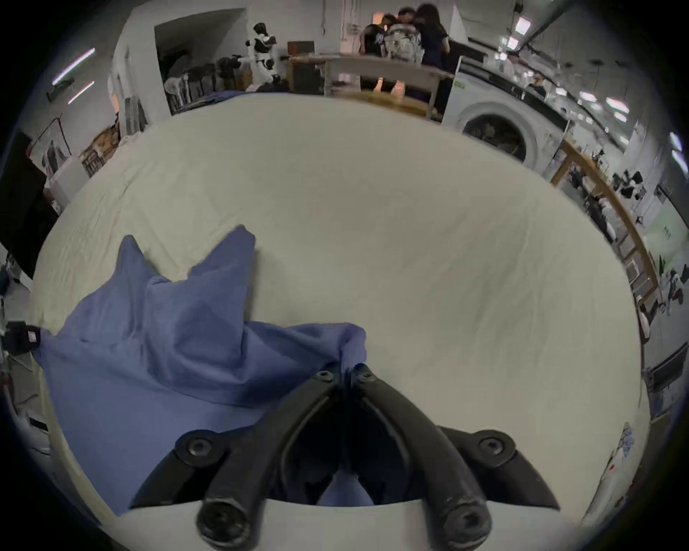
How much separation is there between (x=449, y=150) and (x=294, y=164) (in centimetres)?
32.1

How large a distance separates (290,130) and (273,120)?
103mm

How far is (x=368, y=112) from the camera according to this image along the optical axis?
43.4 cm

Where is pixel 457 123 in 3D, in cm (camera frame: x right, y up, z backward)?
(56.4, 76.2, -72.8)

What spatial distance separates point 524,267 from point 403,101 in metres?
1.54

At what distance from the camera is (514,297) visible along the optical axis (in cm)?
17.2

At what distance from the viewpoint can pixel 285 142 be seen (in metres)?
0.29

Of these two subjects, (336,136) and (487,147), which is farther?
(487,147)

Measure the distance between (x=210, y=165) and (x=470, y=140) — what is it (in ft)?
2.11

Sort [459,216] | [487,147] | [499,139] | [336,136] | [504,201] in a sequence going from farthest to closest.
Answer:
[499,139] → [487,147] → [336,136] → [504,201] → [459,216]

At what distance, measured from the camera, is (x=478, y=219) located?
220 mm

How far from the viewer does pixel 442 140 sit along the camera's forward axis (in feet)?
1.21

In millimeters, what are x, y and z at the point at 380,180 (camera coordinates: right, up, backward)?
(46, 120, -239)

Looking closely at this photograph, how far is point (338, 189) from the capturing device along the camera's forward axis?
0.741 ft

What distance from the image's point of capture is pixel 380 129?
0.35 metres

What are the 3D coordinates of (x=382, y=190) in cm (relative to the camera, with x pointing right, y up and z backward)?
(4.5, 10.1, -22.8)

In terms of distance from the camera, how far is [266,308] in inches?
6.60

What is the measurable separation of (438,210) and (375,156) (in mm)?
134

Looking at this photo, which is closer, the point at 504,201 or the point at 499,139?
the point at 504,201

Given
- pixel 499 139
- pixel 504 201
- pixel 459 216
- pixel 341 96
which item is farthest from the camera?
pixel 341 96

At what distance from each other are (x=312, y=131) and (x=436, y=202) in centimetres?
26.8

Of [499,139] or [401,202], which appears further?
[499,139]

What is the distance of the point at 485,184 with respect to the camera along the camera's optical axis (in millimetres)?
277
